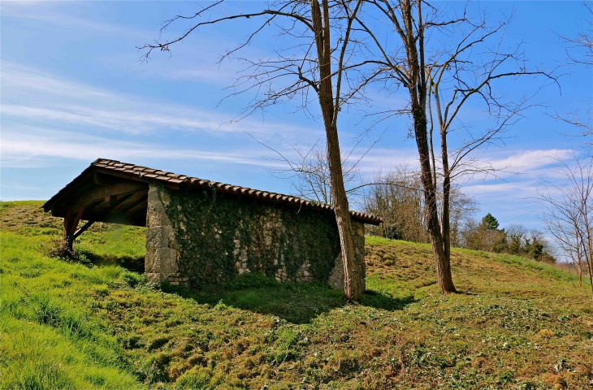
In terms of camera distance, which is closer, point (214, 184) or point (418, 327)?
point (418, 327)

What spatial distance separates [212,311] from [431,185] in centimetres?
681

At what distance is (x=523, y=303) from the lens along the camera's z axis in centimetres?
894

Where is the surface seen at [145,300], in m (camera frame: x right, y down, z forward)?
(-2.95, 2.05, 7.73)

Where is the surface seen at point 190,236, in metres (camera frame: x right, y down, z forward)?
(-2.59, 1.02, 9.67)

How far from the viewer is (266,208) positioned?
11523 mm

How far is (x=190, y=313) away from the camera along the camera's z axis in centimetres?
744

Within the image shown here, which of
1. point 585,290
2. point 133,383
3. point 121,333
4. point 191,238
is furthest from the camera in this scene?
point 585,290

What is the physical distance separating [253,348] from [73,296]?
350cm

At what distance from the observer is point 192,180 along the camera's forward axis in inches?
373

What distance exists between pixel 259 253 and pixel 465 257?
1813 centimetres

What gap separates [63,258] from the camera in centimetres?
1034

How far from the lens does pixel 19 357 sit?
4559mm

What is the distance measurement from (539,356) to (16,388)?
6772 millimetres

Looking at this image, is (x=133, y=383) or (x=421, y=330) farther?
(x=421, y=330)

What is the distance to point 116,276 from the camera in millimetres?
9062

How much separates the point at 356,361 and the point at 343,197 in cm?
447

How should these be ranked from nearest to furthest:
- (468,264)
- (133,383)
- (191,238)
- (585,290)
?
(133,383)
(191,238)
(585,290)
(468,264)

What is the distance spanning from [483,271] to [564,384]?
1813 centimetres

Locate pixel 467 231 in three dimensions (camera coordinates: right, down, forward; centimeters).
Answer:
(1760, 380, 4078)

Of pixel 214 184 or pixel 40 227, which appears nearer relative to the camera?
pixel 214 184

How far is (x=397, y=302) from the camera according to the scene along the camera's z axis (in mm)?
10484

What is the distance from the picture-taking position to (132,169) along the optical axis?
9.67m
